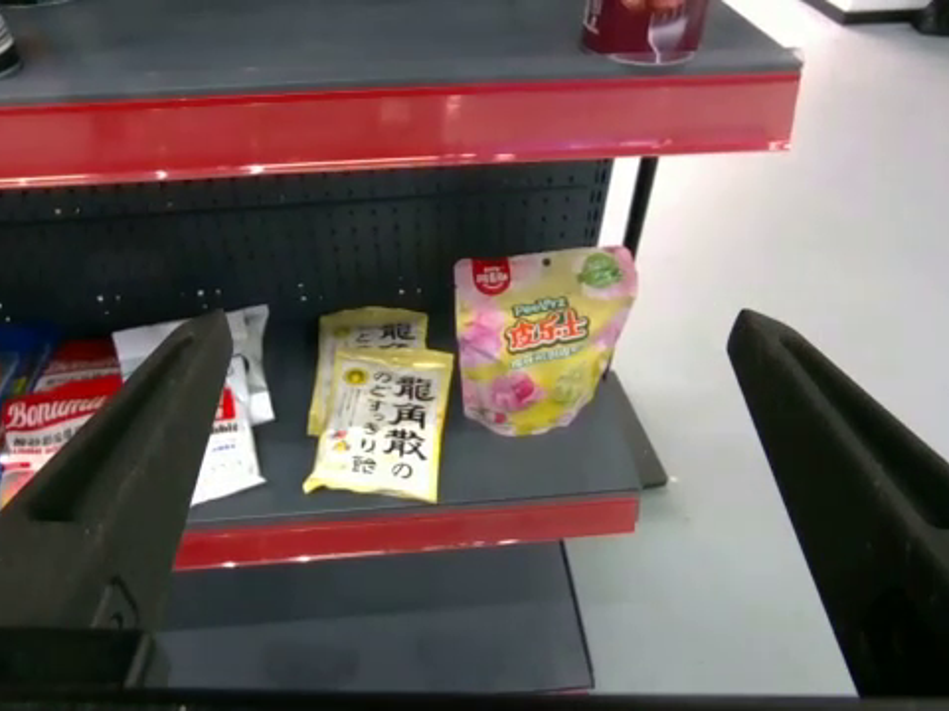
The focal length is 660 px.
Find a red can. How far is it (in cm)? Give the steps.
Location: (641, 30)
Edge pixels: (584, 32), (700, 32)
Size in the image = 700 − 584 = 116 px
Physical size ≈ 5.9 cm
Distance from the camera = focal length × physical size ÷ size in the image = 660 × 5.9 ÷ 116 = 33.6 cm
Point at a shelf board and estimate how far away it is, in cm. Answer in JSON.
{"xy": [176, 89], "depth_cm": 32.9}
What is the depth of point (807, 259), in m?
1.747
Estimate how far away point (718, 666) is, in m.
1.034
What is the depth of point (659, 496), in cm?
121.7
